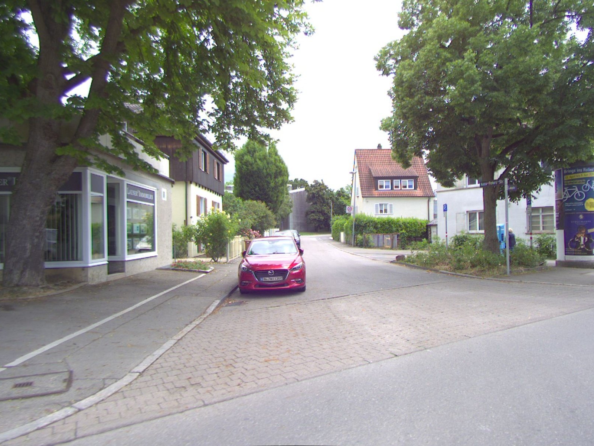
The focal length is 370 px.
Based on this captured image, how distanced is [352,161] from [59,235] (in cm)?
4164

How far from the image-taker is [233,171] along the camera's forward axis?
136 feet

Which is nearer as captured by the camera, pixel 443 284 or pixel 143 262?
pixel 443 284

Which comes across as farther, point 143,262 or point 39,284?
point 143,262

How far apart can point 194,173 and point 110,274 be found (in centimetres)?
1245

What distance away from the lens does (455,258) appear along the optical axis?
13230 millimetres

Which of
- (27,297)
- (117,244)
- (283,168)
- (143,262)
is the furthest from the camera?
(283,168)

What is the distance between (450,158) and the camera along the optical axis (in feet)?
46.9

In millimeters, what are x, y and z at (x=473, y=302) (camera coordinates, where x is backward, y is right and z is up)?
(-7770, 3767, -1632)

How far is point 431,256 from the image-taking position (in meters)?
15.1

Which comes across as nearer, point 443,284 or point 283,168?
point 443,284

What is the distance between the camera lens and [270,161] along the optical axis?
132 feet

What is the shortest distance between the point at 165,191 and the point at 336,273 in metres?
7.68

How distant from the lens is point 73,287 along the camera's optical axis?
8.63 meters

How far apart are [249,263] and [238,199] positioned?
24510 mm

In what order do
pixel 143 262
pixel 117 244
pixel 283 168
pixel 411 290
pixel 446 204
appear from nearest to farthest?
pixel 411 290
pixel 117 244
pixel 143 262
pixel 446 204
pixel 283 168

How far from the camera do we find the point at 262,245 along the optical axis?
38.6 ft

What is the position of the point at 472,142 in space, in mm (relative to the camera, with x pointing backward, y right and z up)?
(-14129, 6782, 2999)

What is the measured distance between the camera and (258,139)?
1038 centimetres

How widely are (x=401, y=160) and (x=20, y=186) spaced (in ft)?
46.7

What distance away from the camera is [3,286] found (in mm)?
7692

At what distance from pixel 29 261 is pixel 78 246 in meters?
1.25

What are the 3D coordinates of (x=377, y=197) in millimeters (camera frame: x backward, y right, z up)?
(-42809, 9391, 2823)
